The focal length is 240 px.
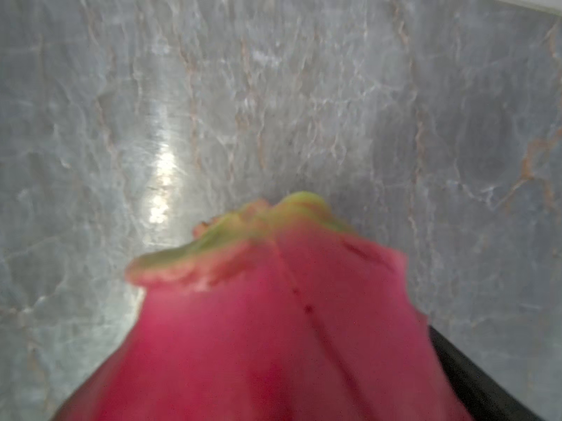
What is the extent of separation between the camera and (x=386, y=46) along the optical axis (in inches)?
3.48

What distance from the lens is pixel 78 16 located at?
8.5 cm

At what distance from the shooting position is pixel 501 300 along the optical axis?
0.106 metres

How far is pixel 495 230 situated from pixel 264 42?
0.122 meters

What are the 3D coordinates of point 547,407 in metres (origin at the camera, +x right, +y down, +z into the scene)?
(0.137, 0.095, 0.116)

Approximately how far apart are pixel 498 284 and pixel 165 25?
17.1 cm

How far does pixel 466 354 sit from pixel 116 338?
0.519 feet

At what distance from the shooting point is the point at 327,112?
3.60 inches

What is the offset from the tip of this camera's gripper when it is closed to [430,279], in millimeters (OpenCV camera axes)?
(63, -21, 8)

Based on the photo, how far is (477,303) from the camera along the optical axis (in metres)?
0.106

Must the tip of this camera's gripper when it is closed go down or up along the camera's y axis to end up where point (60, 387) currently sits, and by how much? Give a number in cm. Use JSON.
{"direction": "down", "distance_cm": 2.0}

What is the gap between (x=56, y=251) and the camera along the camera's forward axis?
0.097 metres

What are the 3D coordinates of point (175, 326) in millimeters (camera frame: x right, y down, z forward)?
(-32, 33, 74)

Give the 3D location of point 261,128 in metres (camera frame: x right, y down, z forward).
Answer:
(-0.007, -0.030, 0.092)

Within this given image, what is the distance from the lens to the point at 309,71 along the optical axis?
0.089 m

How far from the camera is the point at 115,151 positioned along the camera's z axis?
9.2cm

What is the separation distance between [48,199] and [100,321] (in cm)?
4.9

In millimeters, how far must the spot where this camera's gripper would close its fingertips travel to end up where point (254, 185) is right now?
61

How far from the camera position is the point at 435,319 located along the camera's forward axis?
0.348 ft

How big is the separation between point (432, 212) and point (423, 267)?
0.023m

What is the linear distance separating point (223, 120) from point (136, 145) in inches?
1.33

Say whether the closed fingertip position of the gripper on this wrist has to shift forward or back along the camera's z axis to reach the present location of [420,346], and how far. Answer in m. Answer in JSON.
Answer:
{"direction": "back", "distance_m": 0.031}
